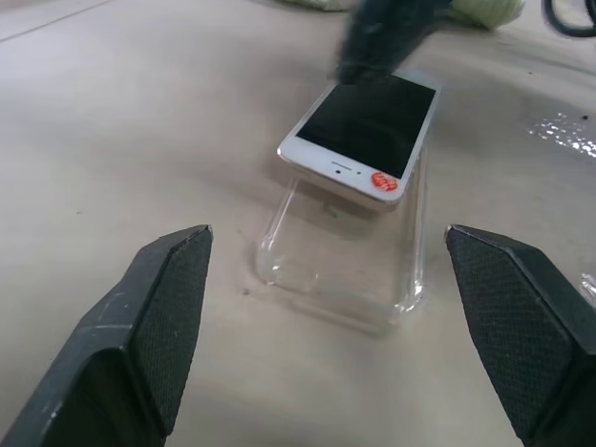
**Question:** distance camera the spot at pixel (x=324, y=165)
**Answer:** 0.154 metres

**Question:** How far is the spot at pixel (x=339, y=328) from me, looking through this camera?
**Answer:** 0.123 metres

**Question:** Need depth of the spot at pixel (x=266, y=427) from the camera.
**Answer:** 0.096 metres

**Question:** Report the depth value at the spot at pixel (x=165, y=377).
**Answer:** 0.067 metres

**Question:** is the camera less than 0.083 metres away from the spot at pixel (x=372, y=372)
True or false?
**Answer:** false

